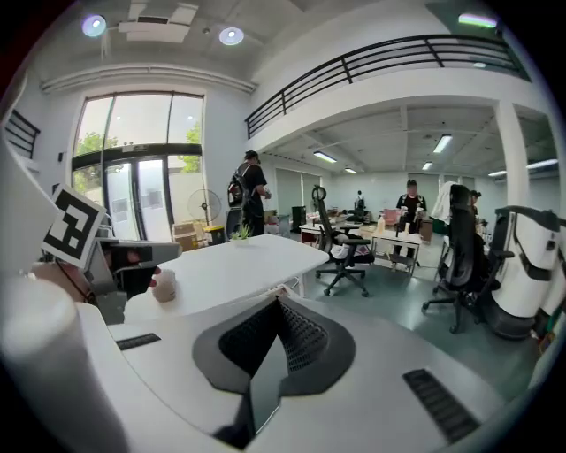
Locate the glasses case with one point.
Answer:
(163, 285)

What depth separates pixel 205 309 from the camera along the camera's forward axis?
319 mm

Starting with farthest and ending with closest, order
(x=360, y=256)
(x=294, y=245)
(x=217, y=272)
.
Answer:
(x=360, y=256), (x=294, y=245), (x=217, y=272)

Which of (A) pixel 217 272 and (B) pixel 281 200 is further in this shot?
(B) pixel 281 200

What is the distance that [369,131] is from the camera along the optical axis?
2.432 meters

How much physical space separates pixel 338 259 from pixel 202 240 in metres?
3.023

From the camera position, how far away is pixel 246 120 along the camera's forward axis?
354.3 centimetres

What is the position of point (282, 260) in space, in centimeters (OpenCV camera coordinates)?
(1.4, 13.8, 62.8)

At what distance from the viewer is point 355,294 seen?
1348 mm

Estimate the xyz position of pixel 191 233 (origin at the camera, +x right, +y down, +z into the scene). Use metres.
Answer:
(-2.046, 0.036, 2.790)

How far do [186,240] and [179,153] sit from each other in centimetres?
236.5

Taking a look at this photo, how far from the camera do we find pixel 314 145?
11.806 ft

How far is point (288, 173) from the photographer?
5303mm

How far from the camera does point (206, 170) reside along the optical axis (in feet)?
10.494

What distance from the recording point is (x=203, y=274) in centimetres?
50.3

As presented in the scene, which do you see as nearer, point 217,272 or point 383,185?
point 217,272

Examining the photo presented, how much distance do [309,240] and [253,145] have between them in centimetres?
305.3

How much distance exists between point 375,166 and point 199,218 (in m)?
7.163
